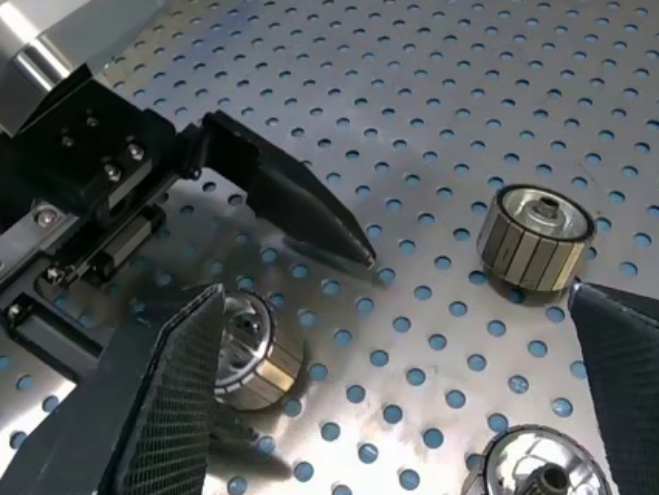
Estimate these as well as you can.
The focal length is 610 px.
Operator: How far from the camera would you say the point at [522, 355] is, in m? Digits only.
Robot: 0.216
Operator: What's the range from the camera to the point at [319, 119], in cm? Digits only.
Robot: 29.6
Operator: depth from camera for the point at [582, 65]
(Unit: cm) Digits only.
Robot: 30.5
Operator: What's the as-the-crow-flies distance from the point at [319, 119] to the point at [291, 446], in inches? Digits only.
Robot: 6.2
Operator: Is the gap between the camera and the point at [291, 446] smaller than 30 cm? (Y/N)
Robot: Y
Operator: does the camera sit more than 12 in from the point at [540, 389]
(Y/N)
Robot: N
